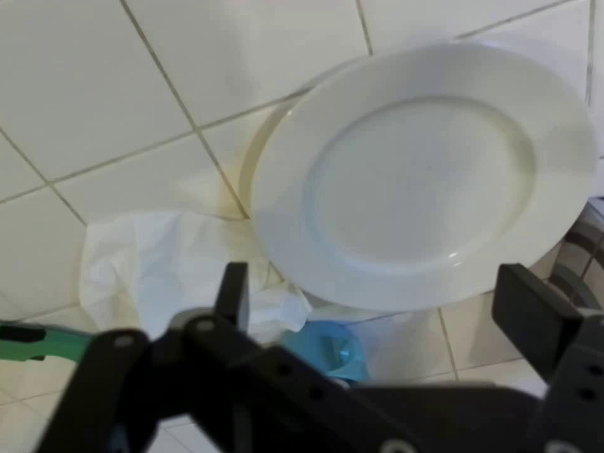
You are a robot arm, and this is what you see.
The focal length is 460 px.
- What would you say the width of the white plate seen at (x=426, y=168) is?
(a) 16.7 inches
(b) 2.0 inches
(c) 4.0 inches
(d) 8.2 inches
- d
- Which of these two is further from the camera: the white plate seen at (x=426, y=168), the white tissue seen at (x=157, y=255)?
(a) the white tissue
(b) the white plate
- a
